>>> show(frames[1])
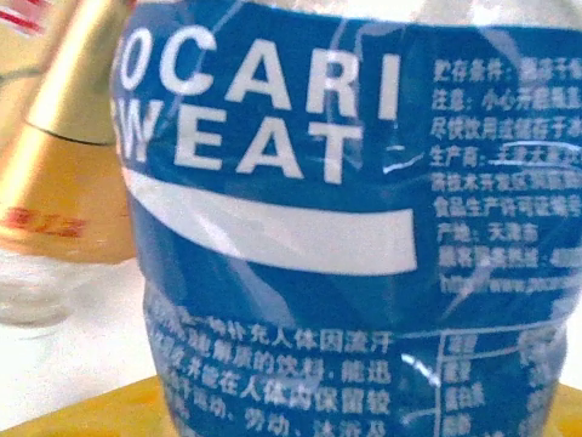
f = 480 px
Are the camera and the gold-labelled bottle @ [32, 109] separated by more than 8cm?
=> Yes
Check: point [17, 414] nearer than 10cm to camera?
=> No
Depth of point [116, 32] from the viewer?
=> It's 11.9cm away.
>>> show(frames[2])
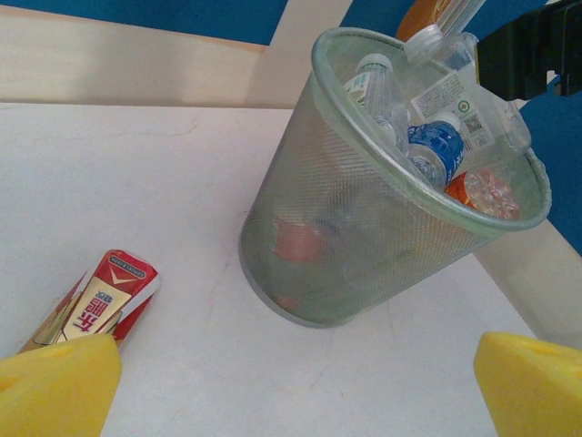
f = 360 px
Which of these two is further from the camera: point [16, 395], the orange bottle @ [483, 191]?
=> The orange bottle @ [483, 191] is deeper.
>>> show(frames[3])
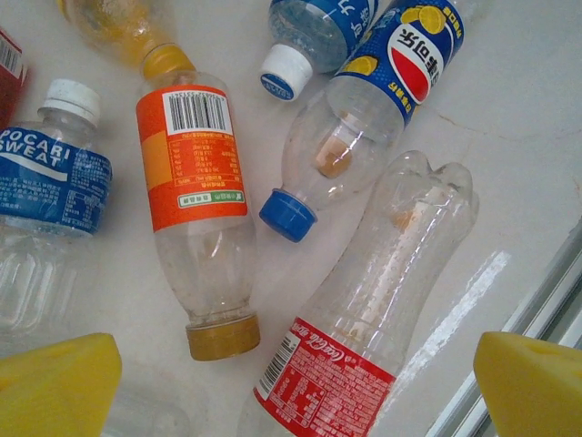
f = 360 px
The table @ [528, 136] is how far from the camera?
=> The depth is 26.2cm.
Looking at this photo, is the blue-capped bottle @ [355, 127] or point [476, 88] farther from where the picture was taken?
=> Point [476, 88] lies farther out.
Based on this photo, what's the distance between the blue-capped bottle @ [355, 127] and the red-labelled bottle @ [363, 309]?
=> Roughly 10.2cm.
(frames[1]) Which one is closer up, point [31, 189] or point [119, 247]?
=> Pretty sure it's point [31, 189].
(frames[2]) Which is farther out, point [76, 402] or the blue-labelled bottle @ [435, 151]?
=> It's the blue-labelled bottle @ [435, 151].
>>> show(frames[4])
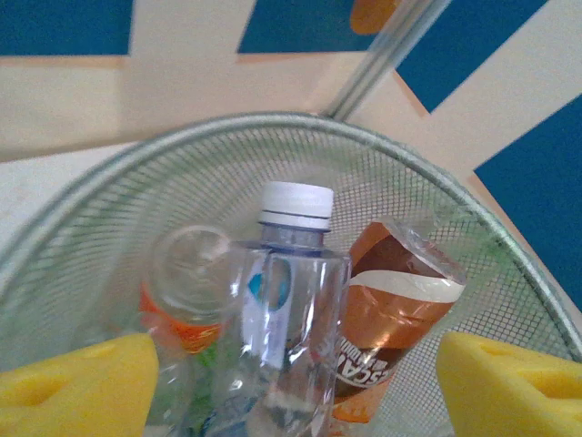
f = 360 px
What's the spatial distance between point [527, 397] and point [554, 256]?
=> 53.4cm or so.
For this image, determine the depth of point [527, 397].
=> Roughly 6.0cm from the viewpoint.
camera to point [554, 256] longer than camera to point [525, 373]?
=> Yes
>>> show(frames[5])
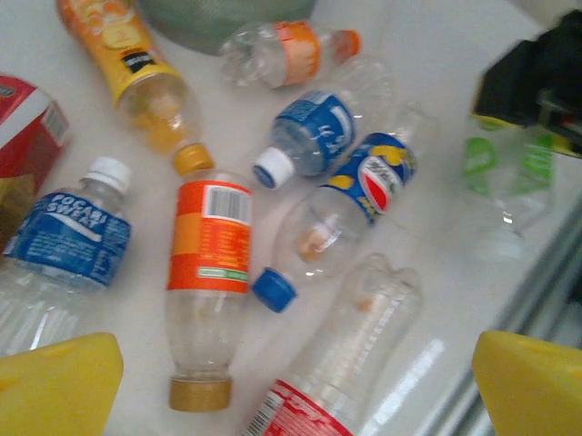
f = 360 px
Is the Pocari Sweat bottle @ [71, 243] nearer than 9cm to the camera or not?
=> No
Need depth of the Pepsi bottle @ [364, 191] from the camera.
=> Roughly 27.7cm from the viewpoint.
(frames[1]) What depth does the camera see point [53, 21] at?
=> Looks like 11.8cm.
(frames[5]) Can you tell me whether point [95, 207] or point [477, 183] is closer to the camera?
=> That would be point [95, 207].
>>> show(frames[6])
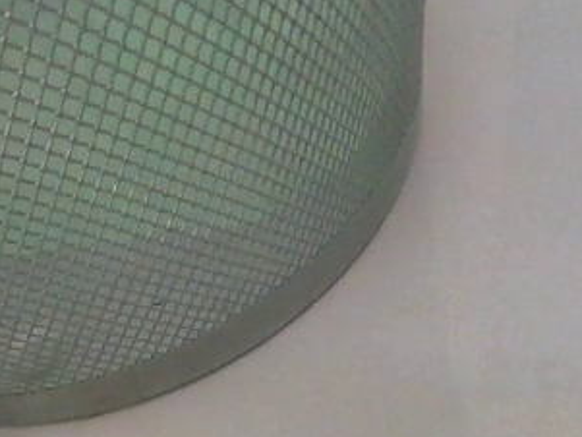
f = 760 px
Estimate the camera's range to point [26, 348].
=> About 15.2cm from the camera.
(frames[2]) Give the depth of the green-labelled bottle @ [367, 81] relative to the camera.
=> 32.7cm or so.
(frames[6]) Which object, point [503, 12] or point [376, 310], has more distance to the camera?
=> That's point [503, 12].
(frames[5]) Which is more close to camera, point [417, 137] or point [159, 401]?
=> Point [159, 401] is closer.
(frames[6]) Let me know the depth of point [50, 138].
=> Point [50, 138] sits about 11.1cm away.
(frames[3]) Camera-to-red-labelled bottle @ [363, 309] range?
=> The red-labelled bottle @ [363, 309] sits about 17.9cm away.
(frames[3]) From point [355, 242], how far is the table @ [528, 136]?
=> It comes to 16.7cm.
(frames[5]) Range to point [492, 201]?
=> Somewhere near 28.1cm.
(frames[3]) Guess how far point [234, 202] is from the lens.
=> Close to 19.5cm.
